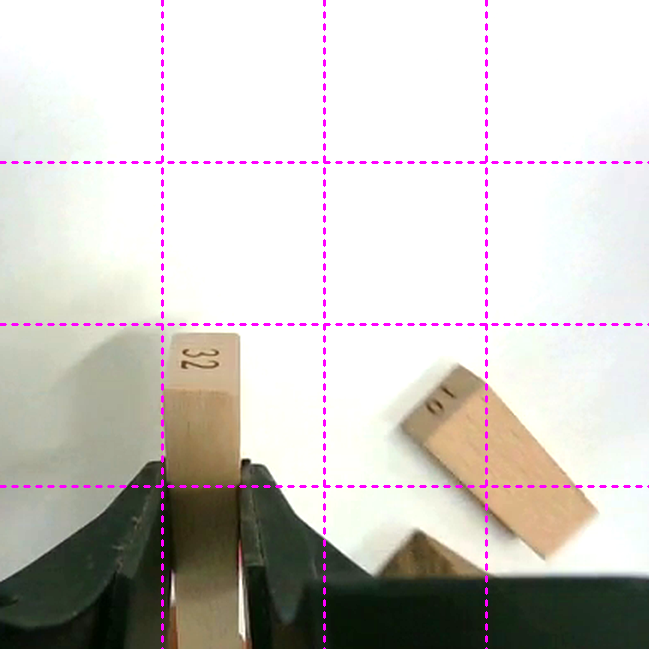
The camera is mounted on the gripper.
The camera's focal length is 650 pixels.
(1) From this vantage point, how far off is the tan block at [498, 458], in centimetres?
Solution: 19.1
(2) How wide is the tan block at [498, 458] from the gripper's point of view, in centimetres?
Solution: 2.5
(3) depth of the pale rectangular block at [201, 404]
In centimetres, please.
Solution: 11.9
